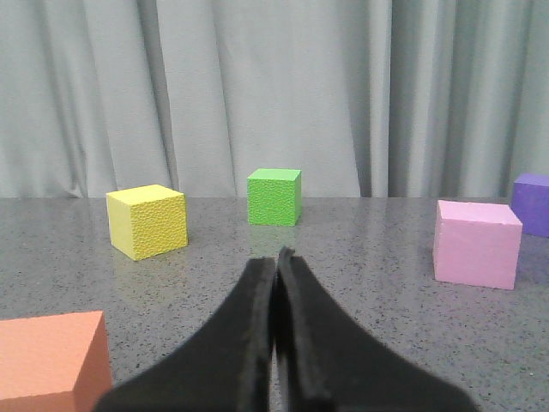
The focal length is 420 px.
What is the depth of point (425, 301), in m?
0.34
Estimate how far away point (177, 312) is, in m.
0.33
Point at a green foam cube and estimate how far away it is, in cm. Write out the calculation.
Pixel: (275, 196)
Endpoints: (274, 168), (274, 225)
Apparent span = 225 - 168 = 57 px
Actual span ≈ 7.6 cm
Depth = focal length * actual span / apparent span = 420 * 7.6 / 57 = 56.0 cm
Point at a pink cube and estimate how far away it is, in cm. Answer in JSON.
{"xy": [476, 243], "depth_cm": 36.2}
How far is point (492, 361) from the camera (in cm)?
27.0
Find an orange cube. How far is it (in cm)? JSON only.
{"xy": [52, 355], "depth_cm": 18.1}
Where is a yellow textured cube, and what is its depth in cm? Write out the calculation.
Pixel: (147, 220)
Endpoints: (109, 227), (186, 216)
Apparent span = sqrt((186 - 109)^2 + (227 - 216)^2) = 78 px
Actual span ≈ 8.5 cm
Depth = focal length * actual span / apparent span = 420 * 8.5 / 78 = 45.8 cm
